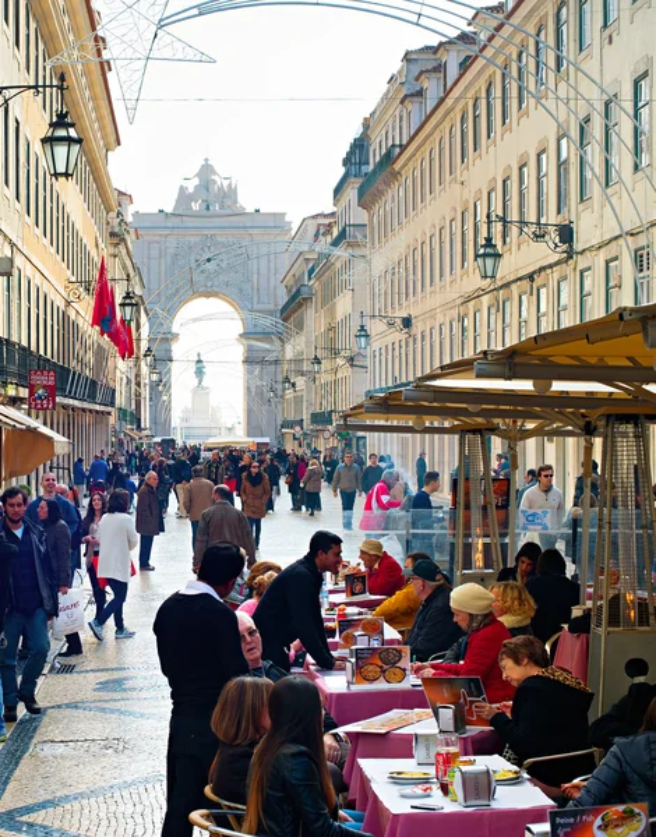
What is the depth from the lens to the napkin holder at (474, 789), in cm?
614.5
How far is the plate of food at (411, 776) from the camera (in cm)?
656.2
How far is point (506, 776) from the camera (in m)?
6.55
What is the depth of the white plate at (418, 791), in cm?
634.0
